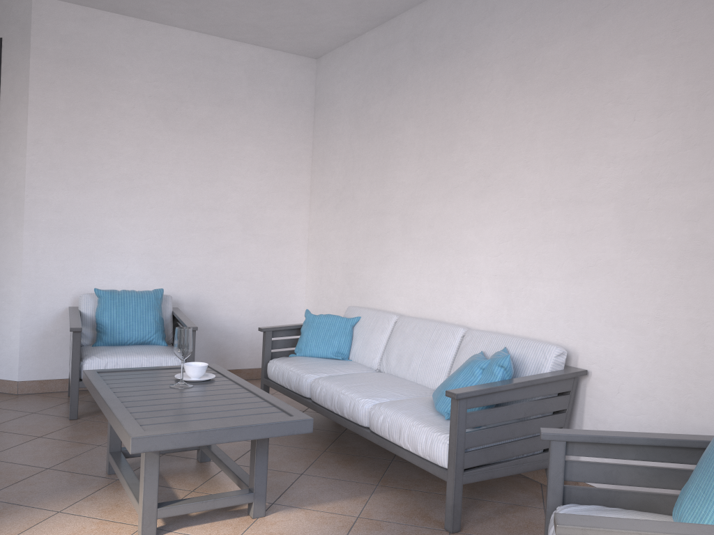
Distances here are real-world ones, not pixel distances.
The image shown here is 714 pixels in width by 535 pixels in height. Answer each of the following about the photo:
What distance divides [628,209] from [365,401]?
160 cm

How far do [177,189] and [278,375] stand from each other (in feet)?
6.18

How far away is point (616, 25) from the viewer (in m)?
2.92

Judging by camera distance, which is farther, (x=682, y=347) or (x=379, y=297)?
(x=379, y=297)

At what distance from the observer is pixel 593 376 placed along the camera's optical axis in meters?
2.97

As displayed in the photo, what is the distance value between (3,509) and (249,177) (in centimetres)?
332

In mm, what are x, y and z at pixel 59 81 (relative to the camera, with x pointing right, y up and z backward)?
(-2194, 1376, -4562)

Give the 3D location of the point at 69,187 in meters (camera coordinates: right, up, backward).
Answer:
(-2.15, 0.60, -4.63)

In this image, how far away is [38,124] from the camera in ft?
14.8

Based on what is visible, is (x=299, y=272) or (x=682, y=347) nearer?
(x=682, y=347)

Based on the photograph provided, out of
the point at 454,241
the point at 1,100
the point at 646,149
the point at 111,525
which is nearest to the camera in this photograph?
the point at 111,525

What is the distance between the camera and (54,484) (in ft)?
9.51

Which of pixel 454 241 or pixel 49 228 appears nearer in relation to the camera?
pixel 454 241

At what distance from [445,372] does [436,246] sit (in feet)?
3.00

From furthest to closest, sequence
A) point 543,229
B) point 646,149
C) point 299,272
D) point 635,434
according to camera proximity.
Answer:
point 299,272, point 543,229, point 646,149, point 635,434

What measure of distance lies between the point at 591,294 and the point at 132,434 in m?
2.14

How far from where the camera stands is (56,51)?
14.9 ft

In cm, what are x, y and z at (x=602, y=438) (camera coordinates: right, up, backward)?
(78, -55, -197)

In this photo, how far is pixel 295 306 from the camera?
562 cm

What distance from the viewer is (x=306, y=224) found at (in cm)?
564

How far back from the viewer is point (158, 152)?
4944 mm

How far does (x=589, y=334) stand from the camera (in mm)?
2994

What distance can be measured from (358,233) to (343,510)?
98.9 inches
